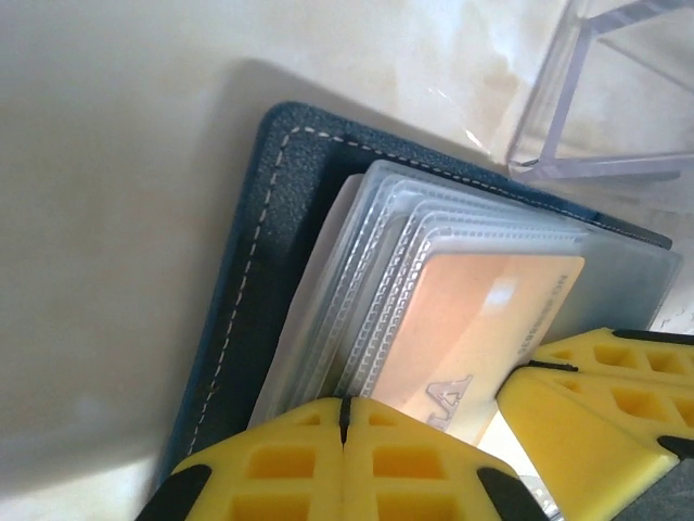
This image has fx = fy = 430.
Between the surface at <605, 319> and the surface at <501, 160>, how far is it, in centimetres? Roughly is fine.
around 8 centimetres
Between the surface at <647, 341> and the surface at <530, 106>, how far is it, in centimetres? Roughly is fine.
around 8 centimetres
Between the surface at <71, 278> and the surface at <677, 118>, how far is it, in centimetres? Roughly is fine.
around 16 centimetres
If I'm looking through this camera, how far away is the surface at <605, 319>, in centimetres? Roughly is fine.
around 14 centimetres
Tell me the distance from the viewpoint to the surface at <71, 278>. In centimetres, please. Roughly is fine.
around 6 centimetres
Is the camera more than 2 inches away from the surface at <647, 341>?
yes
